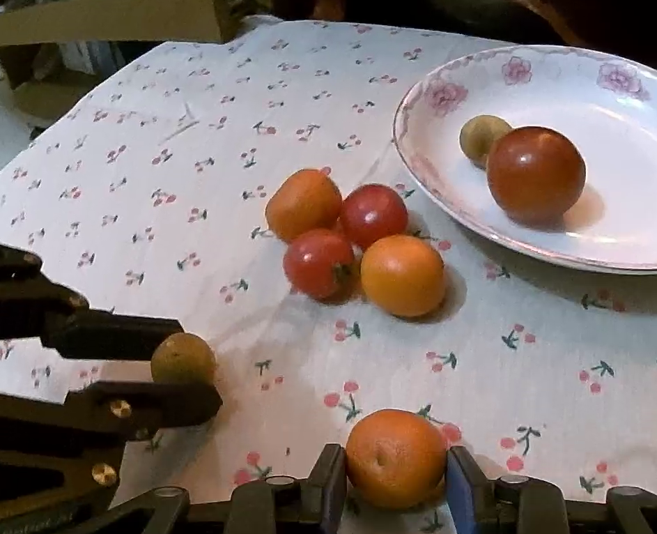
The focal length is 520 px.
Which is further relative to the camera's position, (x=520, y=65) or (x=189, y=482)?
(x=520, y=65)

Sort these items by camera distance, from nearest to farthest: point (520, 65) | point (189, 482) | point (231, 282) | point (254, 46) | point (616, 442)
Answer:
point (616, 442) → point (189, 482) → point (231, 282) → point (520, 65) → point (254, 46)

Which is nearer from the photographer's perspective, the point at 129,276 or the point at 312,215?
the point at 312,215

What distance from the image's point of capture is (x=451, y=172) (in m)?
0.24

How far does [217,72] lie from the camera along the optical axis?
0.39m

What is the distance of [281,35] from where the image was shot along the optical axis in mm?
408

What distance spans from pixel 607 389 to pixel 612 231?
0.262ft

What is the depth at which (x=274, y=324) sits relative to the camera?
0.22 metres

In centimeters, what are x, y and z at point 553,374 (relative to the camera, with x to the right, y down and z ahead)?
(8.3, 3.9, 17.5)

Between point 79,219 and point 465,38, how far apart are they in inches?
11.91

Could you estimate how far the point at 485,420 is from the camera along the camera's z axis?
0.555 ft

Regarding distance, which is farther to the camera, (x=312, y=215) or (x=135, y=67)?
(x=135, y=67)

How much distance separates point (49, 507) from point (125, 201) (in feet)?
0.72

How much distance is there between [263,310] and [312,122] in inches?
5.61

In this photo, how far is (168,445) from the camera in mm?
185

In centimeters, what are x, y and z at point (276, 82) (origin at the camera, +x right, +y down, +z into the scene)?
(-4.0, -13.3, 35.7)

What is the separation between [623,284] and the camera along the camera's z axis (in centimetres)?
19.5

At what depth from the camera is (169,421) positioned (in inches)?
6.53

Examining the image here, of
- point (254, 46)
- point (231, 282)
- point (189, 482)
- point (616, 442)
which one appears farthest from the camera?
point (254, 46)

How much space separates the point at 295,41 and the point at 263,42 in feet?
0.10

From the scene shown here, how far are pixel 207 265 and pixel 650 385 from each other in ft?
0.66

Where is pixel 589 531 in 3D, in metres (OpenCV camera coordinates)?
(0.046, 0.047, 0.075)

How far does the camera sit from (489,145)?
23.2cm
